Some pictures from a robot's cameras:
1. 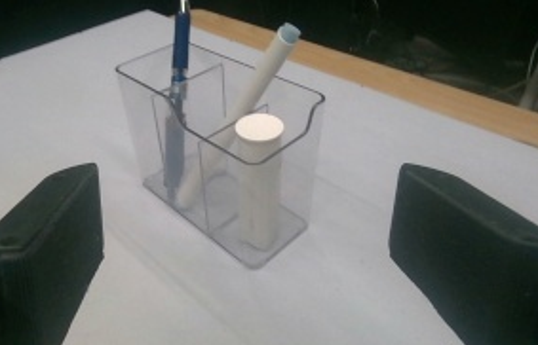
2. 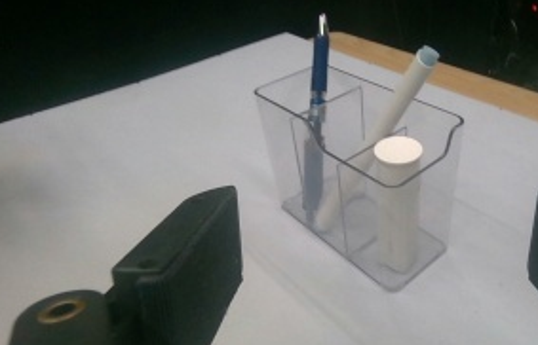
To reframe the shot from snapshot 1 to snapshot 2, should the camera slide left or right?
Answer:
left
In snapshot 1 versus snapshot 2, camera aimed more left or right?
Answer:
right
